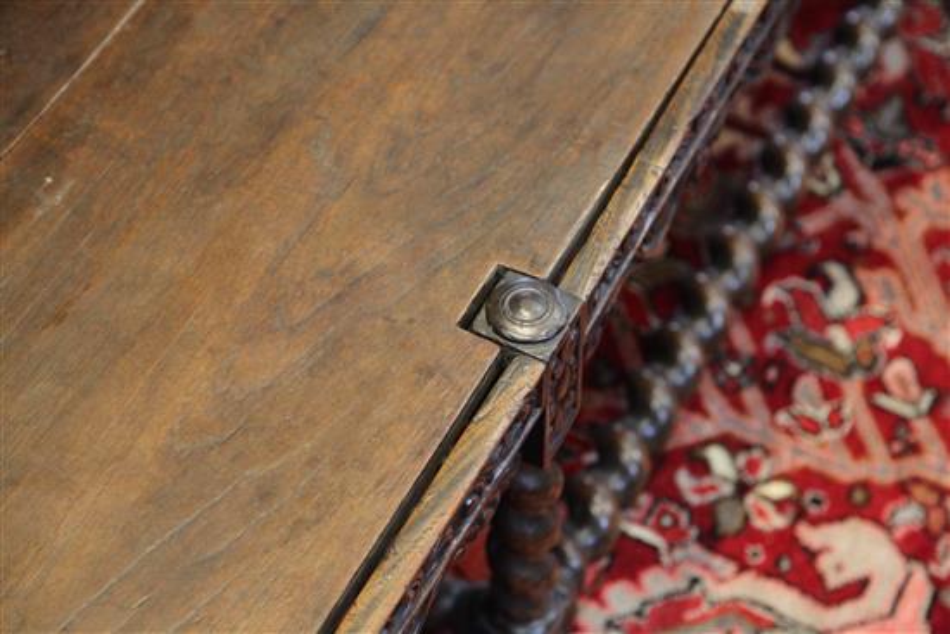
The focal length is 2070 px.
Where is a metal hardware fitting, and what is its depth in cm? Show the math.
Location: (525, 315)
Opposite edges: (479, 311), (574, 317)
Size in pixels = sqrt((574 - 479)^2 + (317 - 311)^2) = 95 px
Physical size: about 4.8 cm
Depth = focal length * physical size / size in pixels = 2070 * 4.8 / 95 = 104.6 cm
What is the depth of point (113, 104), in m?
1.13
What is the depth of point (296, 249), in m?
1.07
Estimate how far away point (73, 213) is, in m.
1.08
